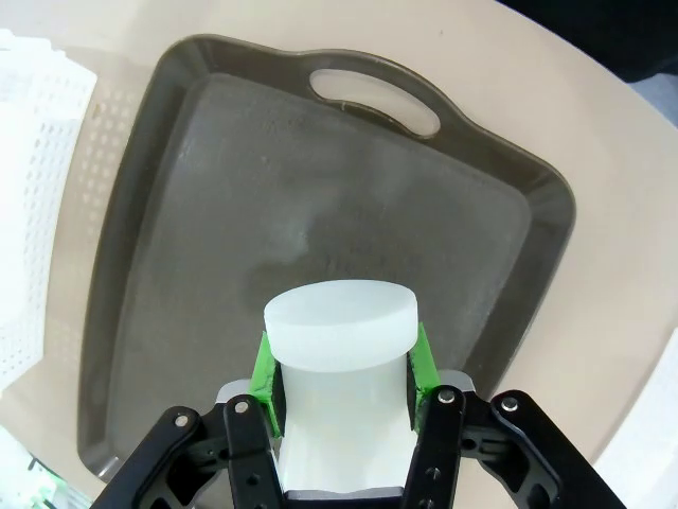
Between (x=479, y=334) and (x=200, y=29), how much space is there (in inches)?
11.44

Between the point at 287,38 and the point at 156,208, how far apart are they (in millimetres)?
147

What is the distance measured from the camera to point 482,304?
238mm

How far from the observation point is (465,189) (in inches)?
8.93

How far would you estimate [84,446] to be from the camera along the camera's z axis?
0.878ft

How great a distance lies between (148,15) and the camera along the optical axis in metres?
0.228

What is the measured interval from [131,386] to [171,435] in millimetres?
228

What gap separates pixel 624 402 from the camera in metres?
0.248

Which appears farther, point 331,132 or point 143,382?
point 143,382

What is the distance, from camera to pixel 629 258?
0.759 ft

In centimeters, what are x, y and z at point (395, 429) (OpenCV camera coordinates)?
(1.9, 5.7, 12.4)

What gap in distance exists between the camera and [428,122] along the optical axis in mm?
218

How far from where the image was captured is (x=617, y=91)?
8.32 inches

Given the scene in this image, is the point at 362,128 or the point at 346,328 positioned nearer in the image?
the point at 346,328

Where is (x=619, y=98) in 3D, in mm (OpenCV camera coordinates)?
(208, -124, 212)

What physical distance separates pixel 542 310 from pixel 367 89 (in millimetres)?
190

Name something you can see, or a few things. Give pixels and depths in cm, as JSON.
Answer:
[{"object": "dark tray", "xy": [265, 192], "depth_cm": 23.9}]

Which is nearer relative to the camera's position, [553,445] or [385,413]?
[553,445]
